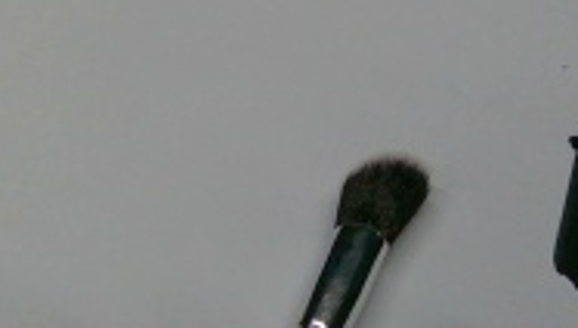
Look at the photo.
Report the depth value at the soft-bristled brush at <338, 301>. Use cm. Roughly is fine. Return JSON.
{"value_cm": 18}
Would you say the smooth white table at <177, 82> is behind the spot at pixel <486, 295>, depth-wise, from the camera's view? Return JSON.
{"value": true}
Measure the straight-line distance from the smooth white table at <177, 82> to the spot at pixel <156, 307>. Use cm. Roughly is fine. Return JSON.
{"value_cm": 11}
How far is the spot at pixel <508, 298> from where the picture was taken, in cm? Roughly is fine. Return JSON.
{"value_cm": 19}
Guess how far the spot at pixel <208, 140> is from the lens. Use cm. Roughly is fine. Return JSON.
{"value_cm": 24}
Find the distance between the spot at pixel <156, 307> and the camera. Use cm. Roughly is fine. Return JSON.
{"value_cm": 19}
